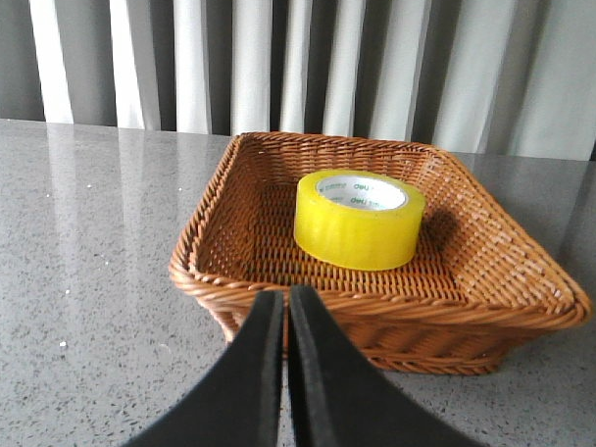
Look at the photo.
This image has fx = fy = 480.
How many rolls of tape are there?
There is one roll of tape.
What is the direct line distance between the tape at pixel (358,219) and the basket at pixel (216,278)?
150 mm
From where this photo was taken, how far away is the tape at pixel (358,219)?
382 mm
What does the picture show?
A yellow roll of tape sits in a brown woven basket on a speckled grey surface, with a pale curtain-like backdrop behind and a dark gripper in front.
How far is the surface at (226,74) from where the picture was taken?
777 mm
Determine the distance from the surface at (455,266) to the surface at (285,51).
467 mm
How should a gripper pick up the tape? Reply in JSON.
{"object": "tape", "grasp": "grip the roll by its outer sides", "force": "moderate", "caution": "lift straight up to clear the rim around it"}
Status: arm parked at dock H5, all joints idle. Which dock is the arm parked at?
Dock H5.
